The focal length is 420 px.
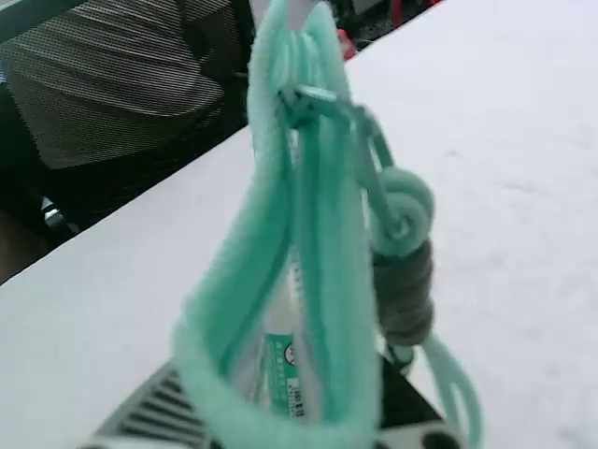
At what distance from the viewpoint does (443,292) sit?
0.834 ft

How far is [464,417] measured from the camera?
21.3cm

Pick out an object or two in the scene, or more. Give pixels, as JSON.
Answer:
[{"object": "coiled cord", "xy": [403, 210]}, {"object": "mint green pouch", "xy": [299, 281]}]
